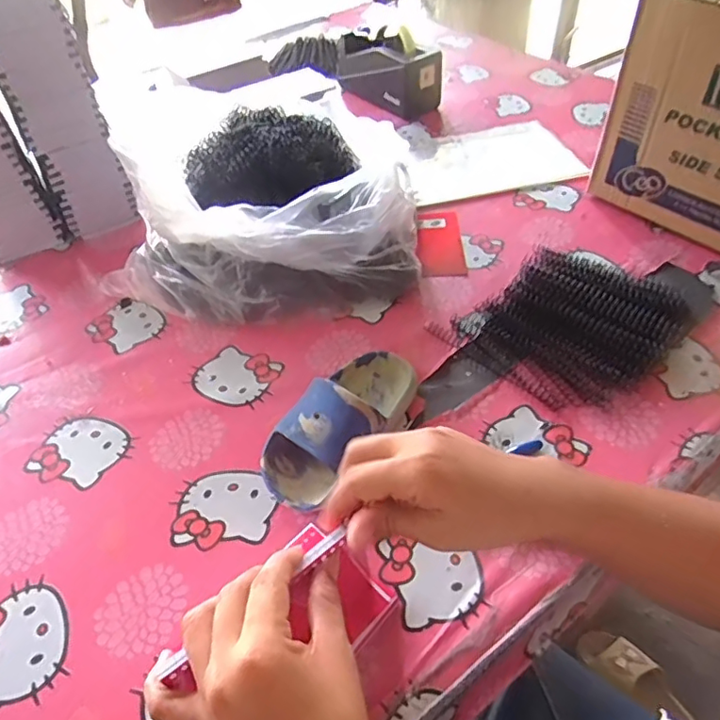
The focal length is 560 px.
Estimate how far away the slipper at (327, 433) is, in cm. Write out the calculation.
Edge pixels: (269, 491), (403, 359)
True span across the line of sight: about 16.4 cm
Span in pixels = sqrt((403 - 269)^2 + (491 - 359)^2) = 188 px
Depth = focal length * true span / span in pixels = 560 * 16.4 / 188 = 48.9 cm
